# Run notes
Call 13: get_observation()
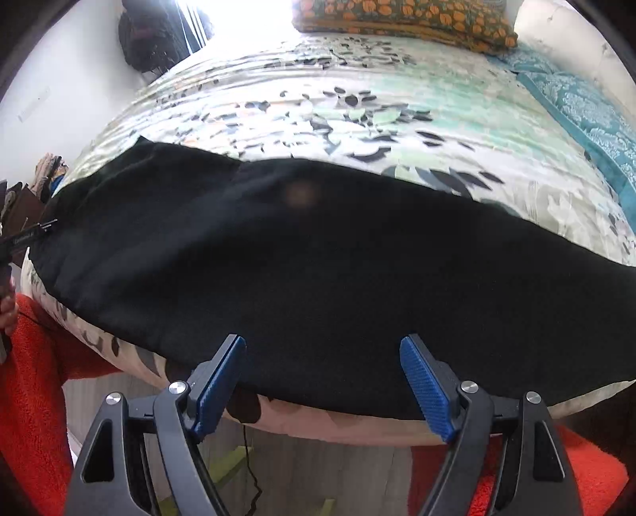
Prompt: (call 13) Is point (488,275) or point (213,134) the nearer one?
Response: Point (488,275)

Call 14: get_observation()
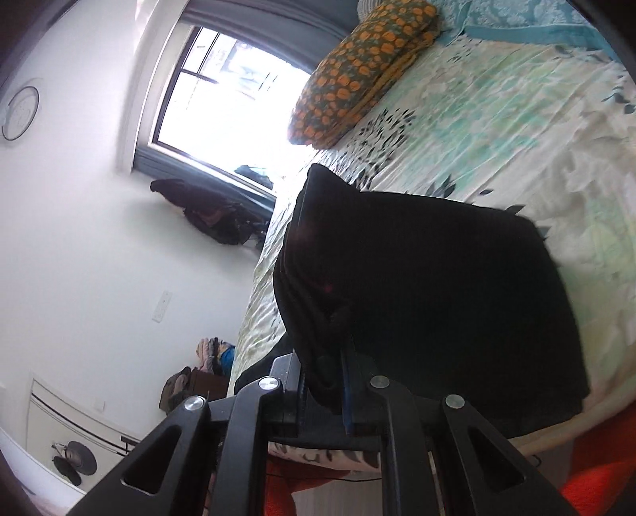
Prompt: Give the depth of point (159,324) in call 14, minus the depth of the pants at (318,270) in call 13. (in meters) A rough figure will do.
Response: 1.71 m

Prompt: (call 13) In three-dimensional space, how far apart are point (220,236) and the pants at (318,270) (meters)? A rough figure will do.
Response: About 0.08 m

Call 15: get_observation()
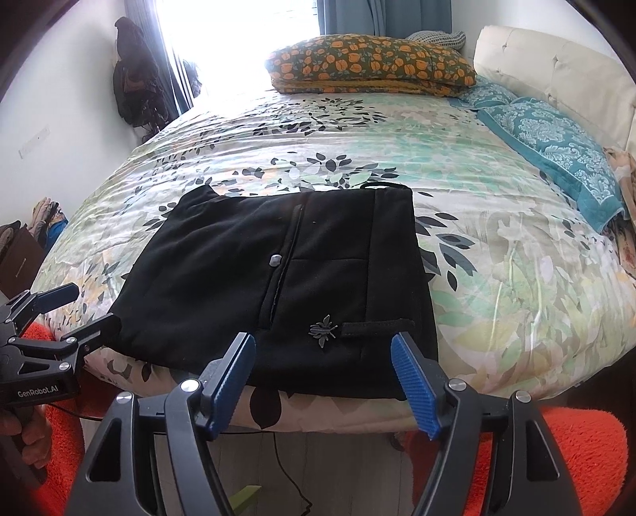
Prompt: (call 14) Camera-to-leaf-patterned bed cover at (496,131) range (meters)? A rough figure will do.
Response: About 0.26 m

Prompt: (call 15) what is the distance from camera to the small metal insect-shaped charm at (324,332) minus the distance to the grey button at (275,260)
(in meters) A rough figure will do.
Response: About -0.04 m

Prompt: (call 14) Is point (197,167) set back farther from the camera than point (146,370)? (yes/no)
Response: Yes

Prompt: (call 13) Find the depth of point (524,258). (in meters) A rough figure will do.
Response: About 0.15 m

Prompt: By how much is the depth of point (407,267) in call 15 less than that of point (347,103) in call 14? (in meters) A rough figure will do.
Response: 0.69 m

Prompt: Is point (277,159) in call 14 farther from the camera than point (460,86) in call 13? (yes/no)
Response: Yes

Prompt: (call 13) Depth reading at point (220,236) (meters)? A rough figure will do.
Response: About 0.17 m

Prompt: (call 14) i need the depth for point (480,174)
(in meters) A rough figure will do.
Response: About 0.28 m

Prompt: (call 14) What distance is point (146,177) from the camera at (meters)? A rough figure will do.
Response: About 2.46 m

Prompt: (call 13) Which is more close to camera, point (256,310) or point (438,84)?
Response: Point (256,310)

